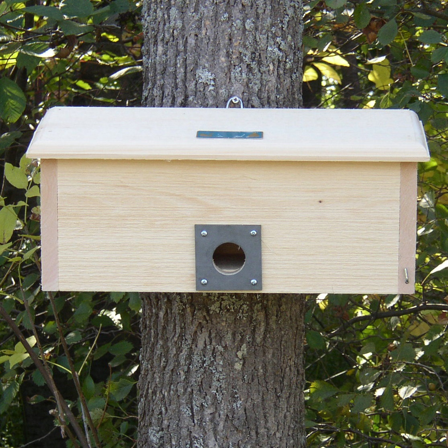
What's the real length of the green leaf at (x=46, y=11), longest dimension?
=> It's about 59 mm long.
